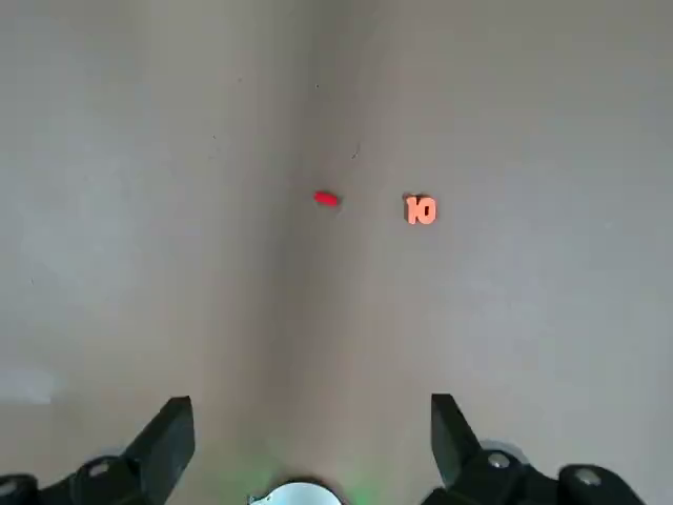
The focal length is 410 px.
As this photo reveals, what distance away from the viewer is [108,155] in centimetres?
56.3

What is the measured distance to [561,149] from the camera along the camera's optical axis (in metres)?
0.54

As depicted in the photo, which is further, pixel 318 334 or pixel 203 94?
pixel 318 334

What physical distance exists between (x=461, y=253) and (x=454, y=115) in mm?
190

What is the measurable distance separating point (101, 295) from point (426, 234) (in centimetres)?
49.9

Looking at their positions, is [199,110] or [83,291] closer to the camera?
[199,110]

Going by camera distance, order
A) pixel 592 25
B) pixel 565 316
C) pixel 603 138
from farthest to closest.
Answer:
1. pixel 565 316
2. pixel 603 138
3. pixel 592 25

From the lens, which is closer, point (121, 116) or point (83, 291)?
point (121, 116)

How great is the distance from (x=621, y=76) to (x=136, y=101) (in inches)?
25.01

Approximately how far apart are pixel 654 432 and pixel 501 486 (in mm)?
779

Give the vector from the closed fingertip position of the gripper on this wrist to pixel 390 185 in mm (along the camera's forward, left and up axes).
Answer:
(408, -81, 150)

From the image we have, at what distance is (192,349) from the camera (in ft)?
2.10

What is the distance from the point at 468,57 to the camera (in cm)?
51.6

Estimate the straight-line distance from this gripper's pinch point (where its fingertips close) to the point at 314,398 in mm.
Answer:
534

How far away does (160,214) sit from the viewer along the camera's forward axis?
0.58 meters

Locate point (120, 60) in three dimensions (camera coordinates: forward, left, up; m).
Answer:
(0.530, 0.286, 0.255)

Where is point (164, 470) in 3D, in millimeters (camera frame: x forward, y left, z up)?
(117, 50, -63)

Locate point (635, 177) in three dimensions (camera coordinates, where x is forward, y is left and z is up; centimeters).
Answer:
(54.8, -40.5, 10.5)

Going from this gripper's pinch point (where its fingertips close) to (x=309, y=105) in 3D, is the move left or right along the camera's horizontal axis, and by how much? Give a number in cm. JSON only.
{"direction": "left", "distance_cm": 2.9}

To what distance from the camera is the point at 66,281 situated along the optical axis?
617mm

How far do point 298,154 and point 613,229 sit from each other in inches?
17.89

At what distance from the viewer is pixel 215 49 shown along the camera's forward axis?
523mm

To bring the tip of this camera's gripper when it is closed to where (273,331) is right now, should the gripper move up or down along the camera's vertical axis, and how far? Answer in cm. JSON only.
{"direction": "down", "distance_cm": 6.5}

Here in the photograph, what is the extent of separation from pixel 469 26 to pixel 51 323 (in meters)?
0.74

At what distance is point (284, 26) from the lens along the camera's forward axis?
51.4cm

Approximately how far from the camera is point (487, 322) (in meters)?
0.61

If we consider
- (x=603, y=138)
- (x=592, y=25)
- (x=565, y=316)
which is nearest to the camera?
(x=592, y=25)
